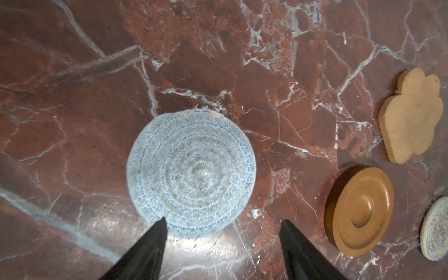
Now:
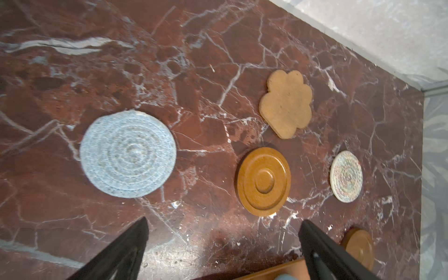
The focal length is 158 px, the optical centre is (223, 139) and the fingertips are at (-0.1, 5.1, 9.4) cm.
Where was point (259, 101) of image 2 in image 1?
[382, 104]
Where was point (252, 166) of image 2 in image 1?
[355, 188]
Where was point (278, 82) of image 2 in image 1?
[413, 85]
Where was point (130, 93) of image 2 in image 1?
[242, 39]
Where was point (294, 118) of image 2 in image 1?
[414, 139]
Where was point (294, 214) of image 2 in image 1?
[374, 260]
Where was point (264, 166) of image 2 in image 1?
[367, 192]
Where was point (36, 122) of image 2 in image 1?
[113, 41]
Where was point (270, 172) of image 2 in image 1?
[370, 202]
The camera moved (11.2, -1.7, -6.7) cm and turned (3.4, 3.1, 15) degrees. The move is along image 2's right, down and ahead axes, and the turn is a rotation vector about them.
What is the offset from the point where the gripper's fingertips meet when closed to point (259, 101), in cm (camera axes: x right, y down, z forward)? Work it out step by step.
In image 1: (382, 104)
Lens distortion: small
Without the rotation = (382, 104) rotated by (-3.4, -3.1, -15) degrees = (351, 79)
Disparity in x = 351 - 259 = 92 px
Pixels from centre = 351 - 223 = 128 px
Depth = (focal length × move right - pixels from centre × move ahead) / disparity = (158 × 11.2 - 128 × (-6.7)) / 92 = (1769.6 - (-857.6)) / 92 = 2627.2 / 92 = 28.6 cm
Right of the camera ≈ 6.6 cm
Down from the camera ≈ -6.4 cm
From the fingertips = (right, down, depth) - fingertips = (6.6, -6.4, 28.6) - (-0.1, 5.1, 9.4) = (6.7, -11.5, 19.2) cm
Would the fingertips close on that exact spot? no
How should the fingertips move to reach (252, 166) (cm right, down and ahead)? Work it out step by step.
In image 1: (355, 188)
Lens distortion: small
Without the rotation = (355, 188) rotated by (-3.4, -3.1, -15) degrees = (352, 162)
Disparity in x = 352 - 252 = 100 px
Pixels from centre = 352 - 223 = 129 px
Depth = (focal length × move right - pixels from centre × move ahead) / disparity = (158 × 11.2 - 129 × (-6.7)) / 100 = (1769.6 - (-864.3)) / 100 = 2633.9 / 100 = 26.3 cm
Right of the camera ≈ 4.8 cm
Down from the camera ≈ 4.2 cm
From the fingertips = (right, down, depth) - fingertips = (4.8, 4.2, 26.3) - (-0.1, 5.1, 9.4) = (4.9, -0.9, 16.9) cm
Would the fingertips close on that exact spot? no
